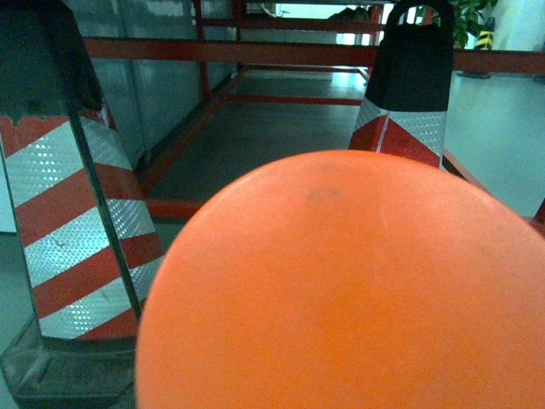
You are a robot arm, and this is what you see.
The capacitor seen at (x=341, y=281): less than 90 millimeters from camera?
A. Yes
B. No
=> A
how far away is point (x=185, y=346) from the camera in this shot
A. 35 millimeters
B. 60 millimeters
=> B
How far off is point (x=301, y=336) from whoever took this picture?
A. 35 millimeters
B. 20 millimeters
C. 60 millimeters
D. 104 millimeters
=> C
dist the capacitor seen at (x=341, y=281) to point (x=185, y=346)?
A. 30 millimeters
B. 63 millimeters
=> A
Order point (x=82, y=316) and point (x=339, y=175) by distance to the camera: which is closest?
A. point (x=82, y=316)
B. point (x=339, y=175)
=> B
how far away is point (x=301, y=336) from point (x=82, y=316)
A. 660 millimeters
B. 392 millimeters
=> A
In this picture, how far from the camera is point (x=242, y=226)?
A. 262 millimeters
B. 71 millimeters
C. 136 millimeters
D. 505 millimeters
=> B
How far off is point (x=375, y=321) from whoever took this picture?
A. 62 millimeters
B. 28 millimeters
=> A
